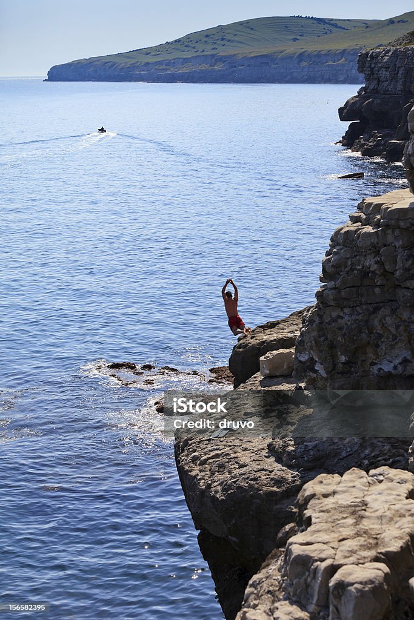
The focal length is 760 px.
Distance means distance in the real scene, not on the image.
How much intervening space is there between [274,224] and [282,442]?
45.7 meters

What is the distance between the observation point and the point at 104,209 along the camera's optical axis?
244 ft

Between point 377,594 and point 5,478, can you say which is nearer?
point 377,594

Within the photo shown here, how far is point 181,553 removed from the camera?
1953 cm

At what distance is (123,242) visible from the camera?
58.5m

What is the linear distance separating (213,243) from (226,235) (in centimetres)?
288

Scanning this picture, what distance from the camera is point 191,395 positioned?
89.4ft

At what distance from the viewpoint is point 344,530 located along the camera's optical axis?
12094 mm

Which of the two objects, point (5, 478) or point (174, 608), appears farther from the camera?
point (5, 478)

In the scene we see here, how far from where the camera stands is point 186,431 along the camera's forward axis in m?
21.0

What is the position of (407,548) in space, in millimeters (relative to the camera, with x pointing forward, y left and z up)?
(11570, -3058, -3645)

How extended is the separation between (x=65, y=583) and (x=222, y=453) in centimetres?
496

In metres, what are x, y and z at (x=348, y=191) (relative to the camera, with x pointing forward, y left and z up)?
(75.50, -14.11, 11.85)

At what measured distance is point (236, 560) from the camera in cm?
1844

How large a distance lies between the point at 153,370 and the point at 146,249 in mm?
25277

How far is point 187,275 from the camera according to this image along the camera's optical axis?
154ft

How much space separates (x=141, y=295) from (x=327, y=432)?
2646cm

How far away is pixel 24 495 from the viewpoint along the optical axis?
73.4 ft

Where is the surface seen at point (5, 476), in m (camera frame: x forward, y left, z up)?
(23.38, 6.22, -5.14)

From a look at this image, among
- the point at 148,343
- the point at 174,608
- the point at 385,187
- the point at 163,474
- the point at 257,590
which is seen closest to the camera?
the point at 257,590

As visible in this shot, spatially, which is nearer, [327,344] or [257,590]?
[257,590]

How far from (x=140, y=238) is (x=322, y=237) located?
14.2 metres

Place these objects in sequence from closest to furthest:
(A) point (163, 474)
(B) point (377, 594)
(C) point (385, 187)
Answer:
(B) point (377, 594), (A) point (163, 474), (C) point (385, 187)
